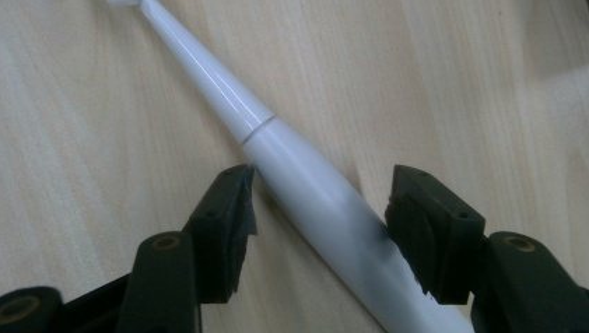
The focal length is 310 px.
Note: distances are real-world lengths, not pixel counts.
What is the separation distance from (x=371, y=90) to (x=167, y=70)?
0.081 m

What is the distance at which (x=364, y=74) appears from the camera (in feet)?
0.410

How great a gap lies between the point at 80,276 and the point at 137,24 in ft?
0.311

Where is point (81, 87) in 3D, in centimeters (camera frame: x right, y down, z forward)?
(-7.7, -2.9, 10.9)

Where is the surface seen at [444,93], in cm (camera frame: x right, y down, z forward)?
(6.4, -3.1, 13.0)

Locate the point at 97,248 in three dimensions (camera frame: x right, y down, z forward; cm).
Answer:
(-7.2, 3.0, 11.0)

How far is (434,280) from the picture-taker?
0.071 metres

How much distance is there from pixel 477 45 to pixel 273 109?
0.310 ft

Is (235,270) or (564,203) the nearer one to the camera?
(235,270)

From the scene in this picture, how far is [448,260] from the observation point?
6.8 centimetres

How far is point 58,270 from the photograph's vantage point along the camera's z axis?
4.24 inches

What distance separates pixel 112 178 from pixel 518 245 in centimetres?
12.4

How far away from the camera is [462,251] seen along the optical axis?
6.7 cm

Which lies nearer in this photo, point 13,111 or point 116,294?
point 116,294

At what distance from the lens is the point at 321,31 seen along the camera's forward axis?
0.123 metres

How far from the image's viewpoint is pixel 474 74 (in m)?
0.132

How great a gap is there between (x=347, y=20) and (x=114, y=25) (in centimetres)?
9.0

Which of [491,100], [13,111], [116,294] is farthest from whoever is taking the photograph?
[491,100]

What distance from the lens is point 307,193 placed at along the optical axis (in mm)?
107

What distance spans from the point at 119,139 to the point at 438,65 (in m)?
0.132

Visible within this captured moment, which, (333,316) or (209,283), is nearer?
(209,283)

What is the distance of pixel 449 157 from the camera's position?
130 mm

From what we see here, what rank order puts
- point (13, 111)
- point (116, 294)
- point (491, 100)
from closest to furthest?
1. point (116, 294)
2. point (13, 111)
3. point (491, 100)
